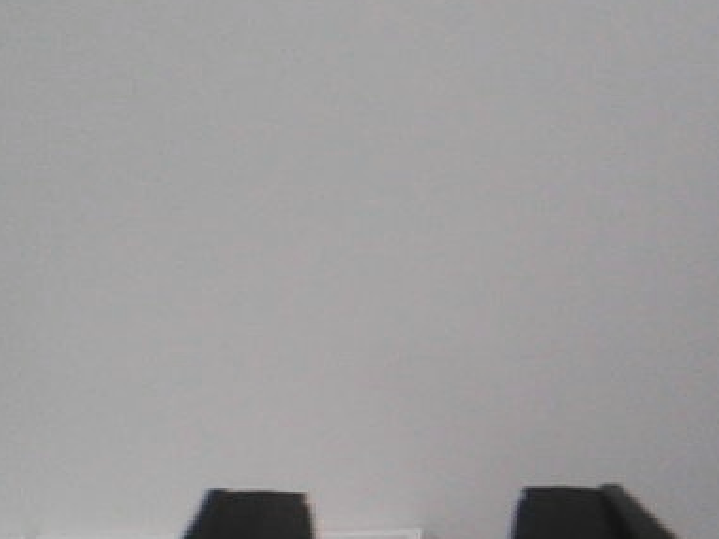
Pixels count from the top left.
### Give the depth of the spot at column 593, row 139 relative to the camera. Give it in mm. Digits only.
648

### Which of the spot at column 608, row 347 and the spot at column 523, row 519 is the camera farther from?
spot at column 608, row 347

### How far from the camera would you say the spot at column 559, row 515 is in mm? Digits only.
103

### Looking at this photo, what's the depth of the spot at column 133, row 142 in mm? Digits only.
694

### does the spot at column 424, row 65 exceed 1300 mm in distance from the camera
No

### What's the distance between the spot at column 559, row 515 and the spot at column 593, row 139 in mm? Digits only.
575

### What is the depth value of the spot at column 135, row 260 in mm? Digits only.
709

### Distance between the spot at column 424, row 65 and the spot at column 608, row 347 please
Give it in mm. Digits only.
240

